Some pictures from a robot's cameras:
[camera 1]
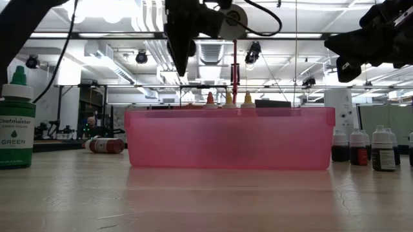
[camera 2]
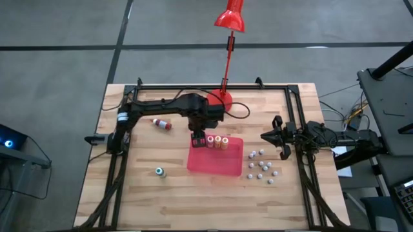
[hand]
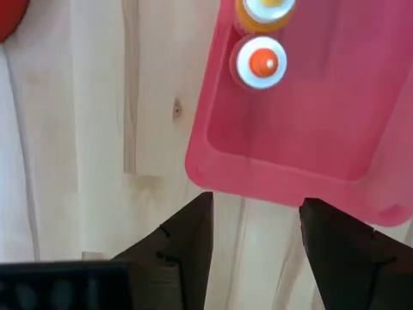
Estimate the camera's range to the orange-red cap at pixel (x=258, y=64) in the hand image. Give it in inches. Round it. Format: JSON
{"estimate_in": 6}
